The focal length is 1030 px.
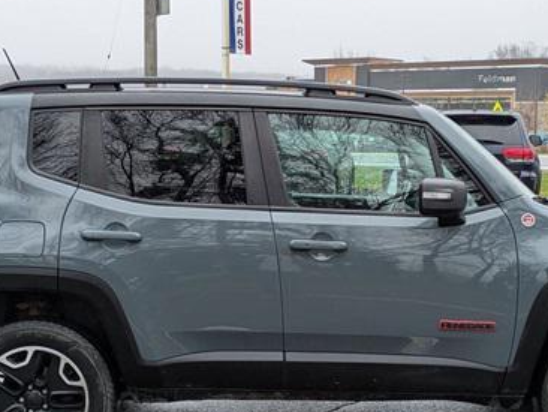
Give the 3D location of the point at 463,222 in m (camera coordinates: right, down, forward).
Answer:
(0.87, 0.07, 4.71)

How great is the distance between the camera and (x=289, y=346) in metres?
4.74

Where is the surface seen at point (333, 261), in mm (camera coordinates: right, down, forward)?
(270, 253, 4700)

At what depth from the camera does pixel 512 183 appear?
4.86 m

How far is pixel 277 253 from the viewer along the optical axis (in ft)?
15.4

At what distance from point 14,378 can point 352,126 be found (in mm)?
1962

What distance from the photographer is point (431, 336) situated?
469cm

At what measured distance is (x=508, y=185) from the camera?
484cm

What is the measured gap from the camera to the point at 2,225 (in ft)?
15.7

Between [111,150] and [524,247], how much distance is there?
6.49 feet

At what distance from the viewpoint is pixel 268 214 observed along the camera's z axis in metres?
4.77

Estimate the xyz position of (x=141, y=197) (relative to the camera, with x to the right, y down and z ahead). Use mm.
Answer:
(-613, -40, 4834)

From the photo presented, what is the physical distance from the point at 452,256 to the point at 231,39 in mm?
22616

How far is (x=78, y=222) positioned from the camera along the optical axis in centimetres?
477

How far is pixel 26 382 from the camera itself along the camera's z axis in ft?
15.7

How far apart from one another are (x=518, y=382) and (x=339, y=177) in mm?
1275

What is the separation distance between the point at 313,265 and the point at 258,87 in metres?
1.03

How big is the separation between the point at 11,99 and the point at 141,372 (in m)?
1.45
